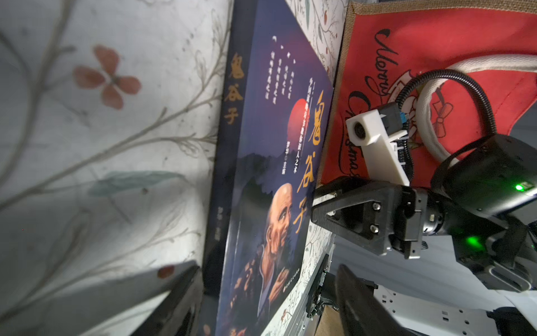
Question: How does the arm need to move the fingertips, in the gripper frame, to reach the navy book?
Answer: right by 0.2 inches, up by 2.8 inches, forward by 2.1 inches

